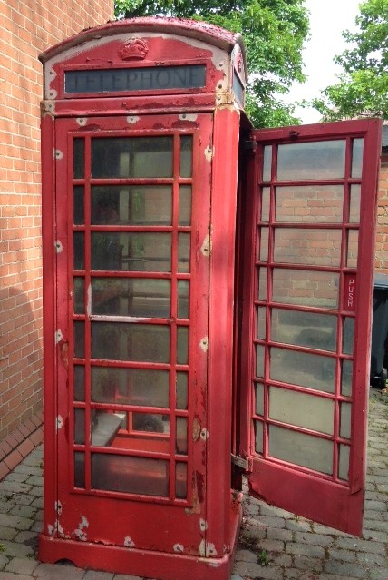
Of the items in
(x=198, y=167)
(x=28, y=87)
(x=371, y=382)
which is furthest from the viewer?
(x=371, y=382)

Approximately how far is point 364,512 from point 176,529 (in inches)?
67.1

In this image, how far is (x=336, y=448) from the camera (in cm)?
329

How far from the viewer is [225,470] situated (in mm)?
3062

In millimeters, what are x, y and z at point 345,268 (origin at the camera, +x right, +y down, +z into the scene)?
(891, -128, 3164)

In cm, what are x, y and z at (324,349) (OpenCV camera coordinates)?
(80, 36, 329)

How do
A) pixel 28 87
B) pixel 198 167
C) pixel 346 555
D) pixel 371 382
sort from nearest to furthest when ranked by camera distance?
1. pixel 198 167
2. pixel 346 555
3. pixel 28 87
4. pixel 371 382

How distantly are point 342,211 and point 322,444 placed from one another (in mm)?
1431

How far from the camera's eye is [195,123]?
2.84 meters

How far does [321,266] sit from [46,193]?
167 centimetres

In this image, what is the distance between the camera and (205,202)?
288 cm

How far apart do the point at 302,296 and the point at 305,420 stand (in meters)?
0.79

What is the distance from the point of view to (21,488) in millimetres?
4266

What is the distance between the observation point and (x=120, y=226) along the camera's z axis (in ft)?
9.85

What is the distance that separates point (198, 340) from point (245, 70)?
1.70m

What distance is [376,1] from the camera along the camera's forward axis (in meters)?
20.3

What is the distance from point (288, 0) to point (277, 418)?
64.2 ft

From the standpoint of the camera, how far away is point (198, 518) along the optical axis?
10.2ft

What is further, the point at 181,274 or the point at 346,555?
the point at 346,555

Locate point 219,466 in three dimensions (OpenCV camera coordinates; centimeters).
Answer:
(15, 100, 305)

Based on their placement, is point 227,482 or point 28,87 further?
point 28,87

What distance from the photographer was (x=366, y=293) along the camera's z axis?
308 cm

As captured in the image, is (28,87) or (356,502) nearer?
(356,502)
